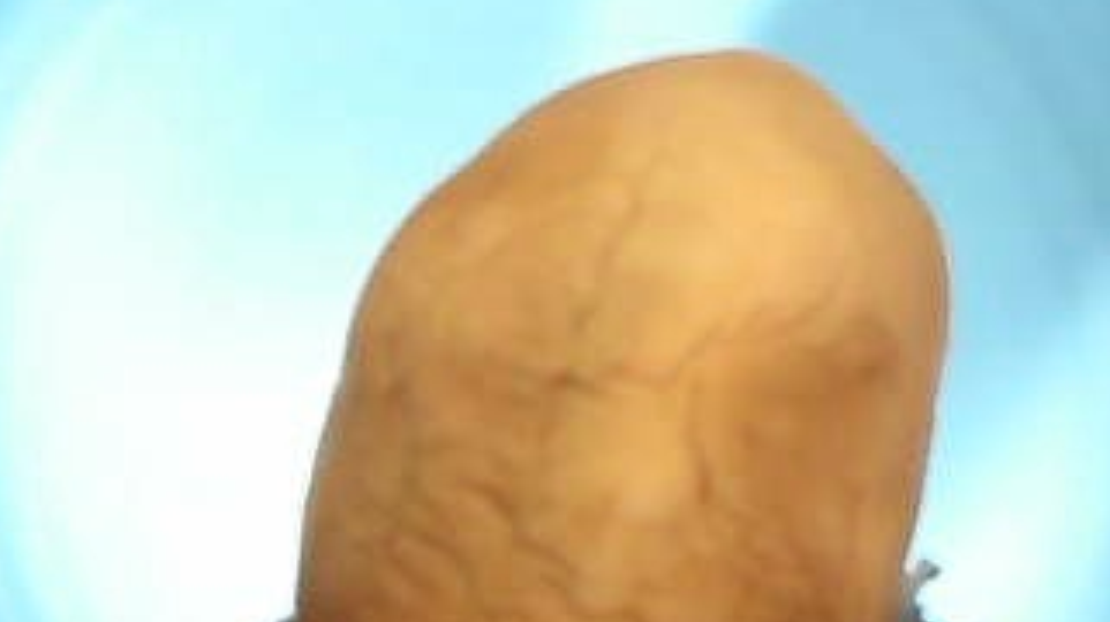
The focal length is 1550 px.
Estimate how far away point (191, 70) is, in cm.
21.6
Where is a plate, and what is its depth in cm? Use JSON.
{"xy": [133, 122], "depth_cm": 21.7}
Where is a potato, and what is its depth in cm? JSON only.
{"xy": [624, 444], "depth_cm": 10.7}
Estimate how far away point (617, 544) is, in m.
0.105
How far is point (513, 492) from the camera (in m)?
0.108
